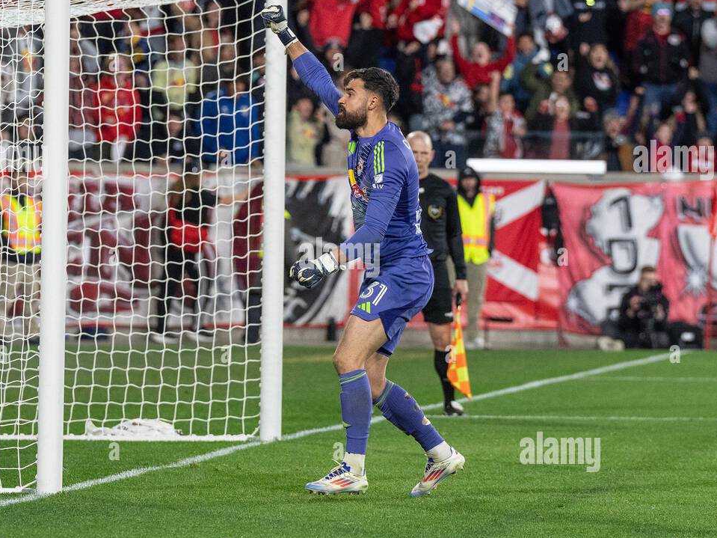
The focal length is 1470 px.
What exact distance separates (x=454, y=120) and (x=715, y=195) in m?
3.79

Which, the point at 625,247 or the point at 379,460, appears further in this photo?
the point at 625,247

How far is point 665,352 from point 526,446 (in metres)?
10.5

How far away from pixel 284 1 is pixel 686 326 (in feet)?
39.3

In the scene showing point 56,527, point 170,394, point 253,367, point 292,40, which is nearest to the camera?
point 56,527

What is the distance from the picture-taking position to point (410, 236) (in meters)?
7.81

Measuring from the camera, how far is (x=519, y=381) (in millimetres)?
15084

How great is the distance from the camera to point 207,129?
15905mm

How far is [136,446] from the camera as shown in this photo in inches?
383

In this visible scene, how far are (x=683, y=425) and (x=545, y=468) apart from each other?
2.87m

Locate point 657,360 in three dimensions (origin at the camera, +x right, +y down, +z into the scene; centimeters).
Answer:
(370, 113, 1825)

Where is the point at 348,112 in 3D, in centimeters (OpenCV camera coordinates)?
(-5, -81, 768)

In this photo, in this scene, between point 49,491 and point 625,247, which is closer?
point 49,491

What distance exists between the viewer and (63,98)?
7.77m

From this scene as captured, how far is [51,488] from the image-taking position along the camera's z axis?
760 cm

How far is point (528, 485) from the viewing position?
26.7 ft

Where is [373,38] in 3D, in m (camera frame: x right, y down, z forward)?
(0.22, -3.35, 21.50)

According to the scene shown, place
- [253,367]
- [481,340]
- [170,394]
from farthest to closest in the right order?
[481,340] → [253,367] → [170,394]

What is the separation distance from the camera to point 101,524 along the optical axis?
6.62 meters

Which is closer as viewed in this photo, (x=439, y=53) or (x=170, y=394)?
(x=170, y=394)

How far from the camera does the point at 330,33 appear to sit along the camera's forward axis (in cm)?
2170

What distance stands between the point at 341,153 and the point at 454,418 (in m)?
9.90

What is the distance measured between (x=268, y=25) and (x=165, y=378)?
23.3 feet
